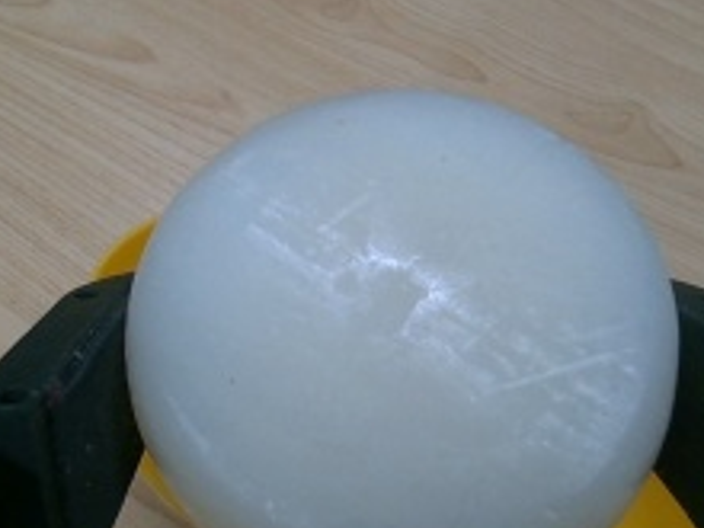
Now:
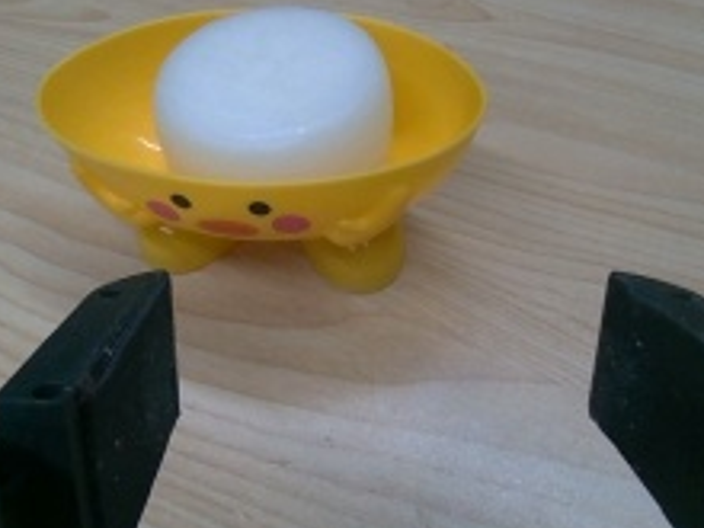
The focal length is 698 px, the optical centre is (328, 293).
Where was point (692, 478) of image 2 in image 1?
on the gripper
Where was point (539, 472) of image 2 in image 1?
out of view
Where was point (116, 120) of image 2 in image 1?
hidden
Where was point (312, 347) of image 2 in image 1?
out of view
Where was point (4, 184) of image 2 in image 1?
out of view
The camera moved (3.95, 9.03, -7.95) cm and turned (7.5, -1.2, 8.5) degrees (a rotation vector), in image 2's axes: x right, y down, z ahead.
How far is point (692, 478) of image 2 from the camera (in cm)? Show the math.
In image 1: it moves with the camera, so can't triangulate
Depth ≈ 8.1 cm
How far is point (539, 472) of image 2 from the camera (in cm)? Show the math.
In image 1: out of view, so can't triangulate
Depth ≈ 18.0 cm
